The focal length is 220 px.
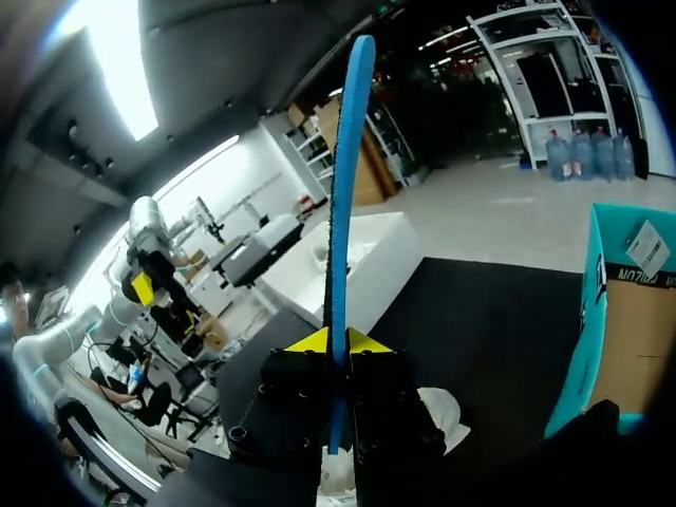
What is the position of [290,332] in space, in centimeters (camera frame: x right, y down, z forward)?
(-13.9, 24.5, 61.4)

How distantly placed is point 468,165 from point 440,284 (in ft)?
10.060

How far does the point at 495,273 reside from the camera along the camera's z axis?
37.6 centimetres

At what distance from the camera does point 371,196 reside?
11.199 ft

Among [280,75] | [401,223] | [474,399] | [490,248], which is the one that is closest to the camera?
[474,399]

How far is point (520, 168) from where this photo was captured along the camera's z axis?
1848 millimetres

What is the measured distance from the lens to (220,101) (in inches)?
131.61

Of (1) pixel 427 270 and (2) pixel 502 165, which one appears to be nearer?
(1) pixel 427 270

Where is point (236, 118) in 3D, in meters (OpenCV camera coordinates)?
(-2.237, -2.830, 3.924)

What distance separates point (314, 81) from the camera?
355.2cm

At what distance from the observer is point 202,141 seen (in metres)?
3.623

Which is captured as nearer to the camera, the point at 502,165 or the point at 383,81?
the point at 502,165

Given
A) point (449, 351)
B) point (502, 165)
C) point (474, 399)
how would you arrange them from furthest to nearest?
point (502, 165) → point (449, 351) → point (474, 399)

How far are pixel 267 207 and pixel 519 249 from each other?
4.376 metres

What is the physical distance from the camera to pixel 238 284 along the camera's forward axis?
143.6 cm

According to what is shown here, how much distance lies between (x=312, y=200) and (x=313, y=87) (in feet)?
8.482

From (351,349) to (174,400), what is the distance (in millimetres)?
2131

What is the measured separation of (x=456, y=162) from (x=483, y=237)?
2.083 metres

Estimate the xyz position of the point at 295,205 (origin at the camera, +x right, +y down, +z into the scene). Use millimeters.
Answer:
(-954, -948, 4811)

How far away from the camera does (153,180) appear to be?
3179 millimetres

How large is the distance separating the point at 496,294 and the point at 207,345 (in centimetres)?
261.2

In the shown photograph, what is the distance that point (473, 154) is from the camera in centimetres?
283.0

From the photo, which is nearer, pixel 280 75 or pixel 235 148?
pixel 280 75
